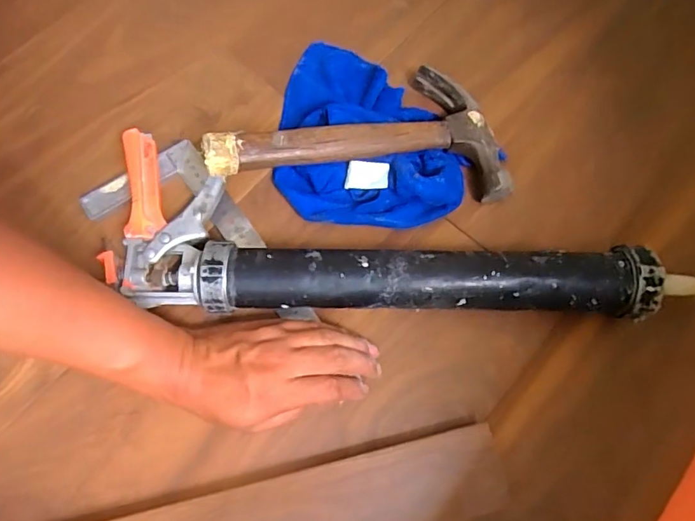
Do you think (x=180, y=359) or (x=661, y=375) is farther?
(x=661, y=375)

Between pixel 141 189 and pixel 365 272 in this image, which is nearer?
pixel 365 272

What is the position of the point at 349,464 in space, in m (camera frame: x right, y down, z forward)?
(0.001, 0.164, 0.402)

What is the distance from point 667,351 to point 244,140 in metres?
0.418

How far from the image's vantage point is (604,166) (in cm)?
51.2

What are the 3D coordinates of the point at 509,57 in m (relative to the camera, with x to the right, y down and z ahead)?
(0.175, -0.221, 0.549)

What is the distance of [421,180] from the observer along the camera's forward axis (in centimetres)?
45.6

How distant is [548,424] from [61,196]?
0.493m

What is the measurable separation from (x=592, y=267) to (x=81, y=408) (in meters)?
0.448

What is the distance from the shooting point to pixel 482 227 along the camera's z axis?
1.612 ft

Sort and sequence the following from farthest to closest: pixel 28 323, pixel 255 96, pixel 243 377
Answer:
pixel 255 96
pixel 243 377
pixel 28 323

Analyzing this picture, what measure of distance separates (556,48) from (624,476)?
0.429m

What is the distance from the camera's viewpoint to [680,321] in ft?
1.510

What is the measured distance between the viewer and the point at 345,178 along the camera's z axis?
18.38 inches

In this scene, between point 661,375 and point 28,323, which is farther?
point 661,375

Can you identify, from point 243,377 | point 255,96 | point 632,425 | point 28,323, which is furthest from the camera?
point 255,96

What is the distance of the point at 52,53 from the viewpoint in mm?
543

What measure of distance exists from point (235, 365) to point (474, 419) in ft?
0.690

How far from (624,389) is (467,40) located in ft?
1.281

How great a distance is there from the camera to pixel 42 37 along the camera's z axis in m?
0.543

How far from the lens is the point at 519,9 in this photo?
56.0cm

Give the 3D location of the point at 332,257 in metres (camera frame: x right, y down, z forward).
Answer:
(-0.013, -0.002, 0.420)

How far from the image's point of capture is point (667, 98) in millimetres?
533
